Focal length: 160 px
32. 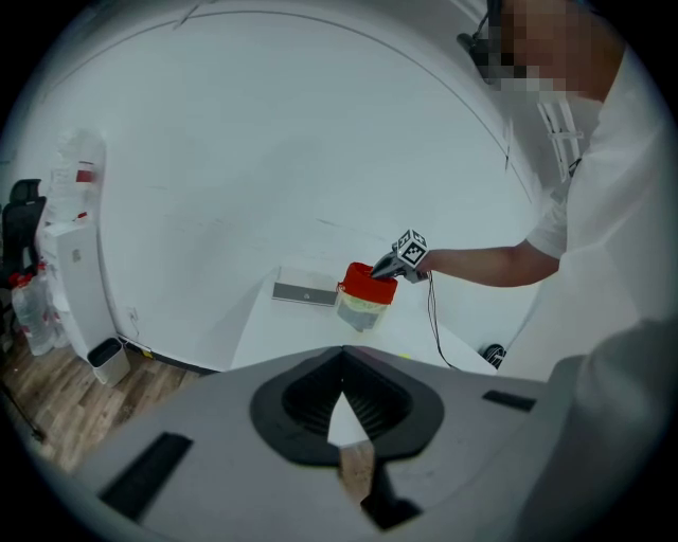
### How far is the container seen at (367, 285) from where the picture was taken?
479 millimeters

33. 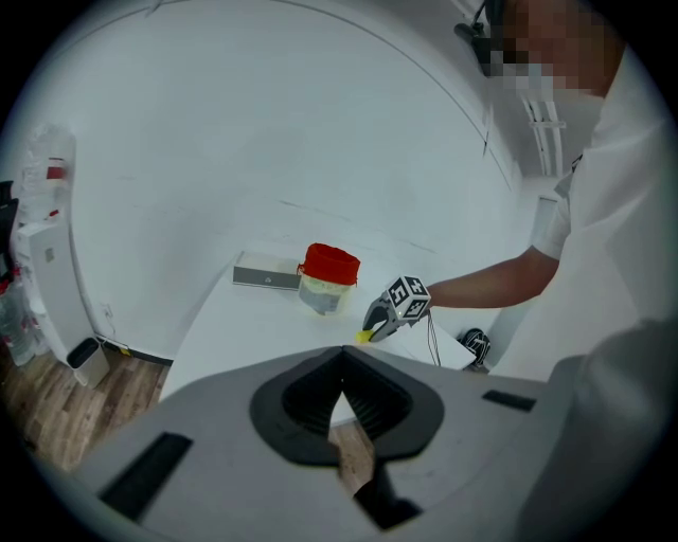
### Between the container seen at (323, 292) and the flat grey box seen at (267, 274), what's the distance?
216 millimeters

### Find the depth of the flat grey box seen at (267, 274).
522 millimeters

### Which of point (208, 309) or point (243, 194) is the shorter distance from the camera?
point (208, 309)

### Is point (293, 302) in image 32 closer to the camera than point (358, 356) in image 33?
no

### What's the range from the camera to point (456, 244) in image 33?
1052 millimeters

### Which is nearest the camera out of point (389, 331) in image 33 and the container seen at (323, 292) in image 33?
point (389, 331) in image 33

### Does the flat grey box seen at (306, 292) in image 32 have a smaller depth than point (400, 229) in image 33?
yes

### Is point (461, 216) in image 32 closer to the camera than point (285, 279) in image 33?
no

